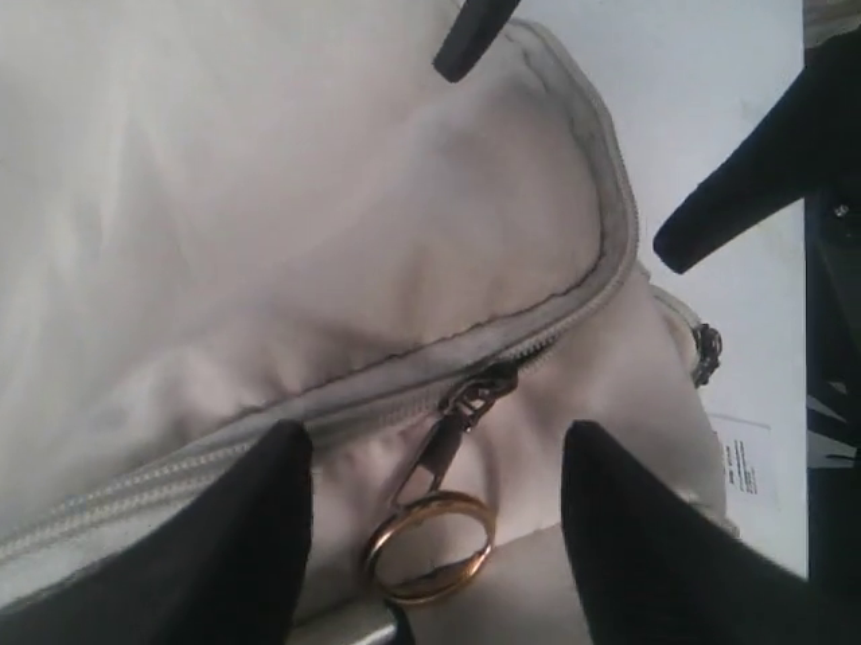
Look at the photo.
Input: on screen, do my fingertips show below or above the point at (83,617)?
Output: Above
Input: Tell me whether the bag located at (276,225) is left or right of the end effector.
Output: Left
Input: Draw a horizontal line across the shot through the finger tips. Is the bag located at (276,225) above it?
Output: Yes
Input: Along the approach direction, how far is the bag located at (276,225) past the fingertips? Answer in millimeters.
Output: About 156 mm
